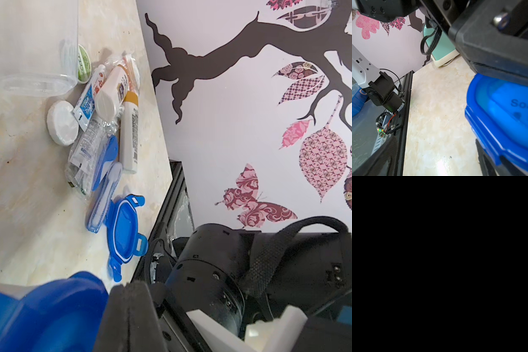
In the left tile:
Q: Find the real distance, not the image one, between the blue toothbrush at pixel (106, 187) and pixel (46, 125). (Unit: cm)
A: In the real scene, the blue toothbrush at pixel (106, 187) and pixel (46, 125) are separated by 12.3 cm, point to point.
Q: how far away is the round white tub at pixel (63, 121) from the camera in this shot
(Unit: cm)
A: The round white tub at pixel (63, 121) lies at roughly 28.6 cm from the camera.
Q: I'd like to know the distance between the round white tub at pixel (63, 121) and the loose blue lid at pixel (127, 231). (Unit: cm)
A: Between the round white tub at pixel (63, 121) and the loose blue lid at pixel (127, 231), the distance is 20.9 cm.
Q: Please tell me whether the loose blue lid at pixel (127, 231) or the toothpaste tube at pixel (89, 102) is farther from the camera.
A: Given the loose blue lid at pixel (127, 231) and the toothpaste tube at pixel (89, 102), the farther one from the lens is the loose blue lid.
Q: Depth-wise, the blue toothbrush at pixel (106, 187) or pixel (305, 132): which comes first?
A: Depth-wise, of the blue toothbrush at pixel (106, 187) and pixel (305, 132), the nearer is the blue toothbrush at pixel (106, 187).
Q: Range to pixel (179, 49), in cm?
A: Pixel (179, 49) sits 65.1 cm from the camera.
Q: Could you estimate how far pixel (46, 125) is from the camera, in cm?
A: Pixel (46, 125) sits 27.3 cm from the camera.
